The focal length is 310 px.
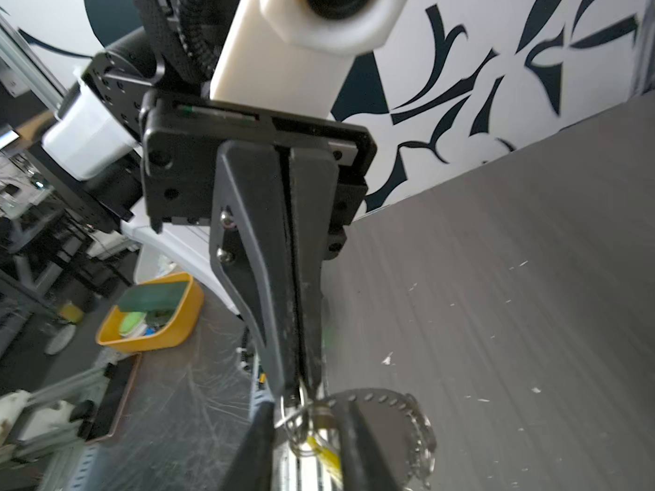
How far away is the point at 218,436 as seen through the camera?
1.621 ft

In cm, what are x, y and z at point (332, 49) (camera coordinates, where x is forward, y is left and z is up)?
(9.8, -0.1, 5.8)

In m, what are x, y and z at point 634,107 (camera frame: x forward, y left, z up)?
(0.607, -0.561, 0.238)

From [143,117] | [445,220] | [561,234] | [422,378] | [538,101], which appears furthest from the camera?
[538,101]

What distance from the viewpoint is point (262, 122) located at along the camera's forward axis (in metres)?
0.122

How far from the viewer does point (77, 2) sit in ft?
1.537

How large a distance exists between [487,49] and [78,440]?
1.048 meters

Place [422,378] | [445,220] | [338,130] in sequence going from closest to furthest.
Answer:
[338,130]
[422,378]
[445,220]

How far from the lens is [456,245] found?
0.558m

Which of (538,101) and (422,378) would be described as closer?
(422,378)

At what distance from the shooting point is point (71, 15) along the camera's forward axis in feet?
1.565

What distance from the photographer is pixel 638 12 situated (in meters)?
0.586

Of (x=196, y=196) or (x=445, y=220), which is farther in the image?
(x=445, y=220)

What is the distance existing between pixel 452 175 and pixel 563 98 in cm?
24.5

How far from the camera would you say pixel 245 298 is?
0.124 meters

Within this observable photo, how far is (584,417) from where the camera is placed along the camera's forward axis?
1.154ft

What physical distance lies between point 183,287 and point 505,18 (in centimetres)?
80.9

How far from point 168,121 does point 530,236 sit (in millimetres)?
555

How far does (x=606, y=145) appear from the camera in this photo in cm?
57.3

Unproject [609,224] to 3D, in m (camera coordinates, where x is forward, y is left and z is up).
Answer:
(0.478, -0.404, 0.029)

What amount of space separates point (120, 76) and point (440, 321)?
1.529 feet

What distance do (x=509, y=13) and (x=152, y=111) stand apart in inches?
26.85

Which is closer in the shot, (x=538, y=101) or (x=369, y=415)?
(x=369, y=415)
